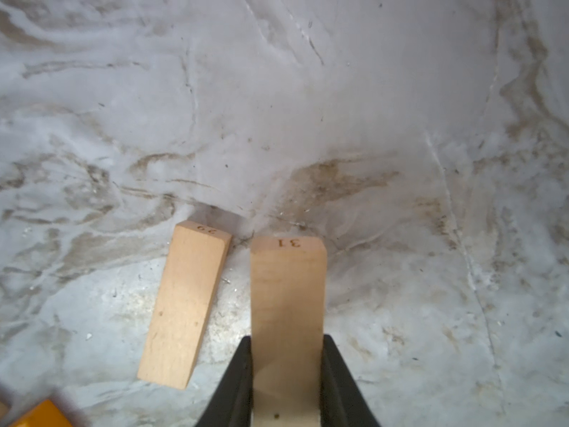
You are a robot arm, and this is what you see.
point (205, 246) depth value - 112 millimeters
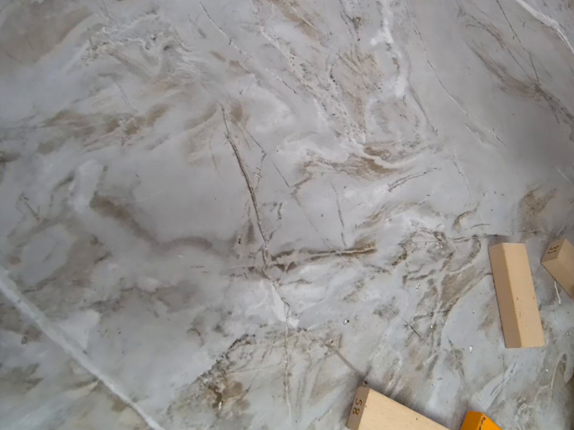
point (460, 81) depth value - 355 millimeters
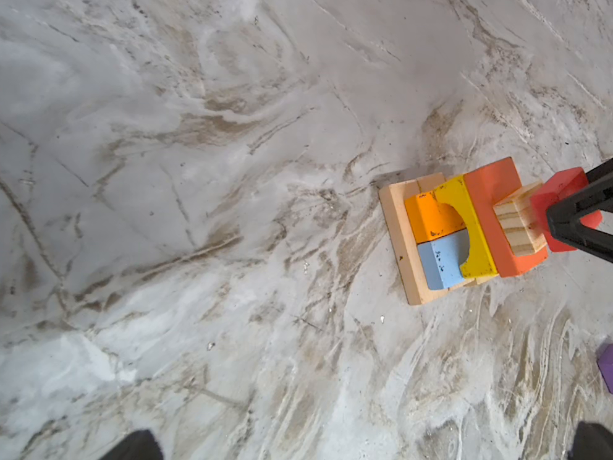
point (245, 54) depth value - 260 millimeters
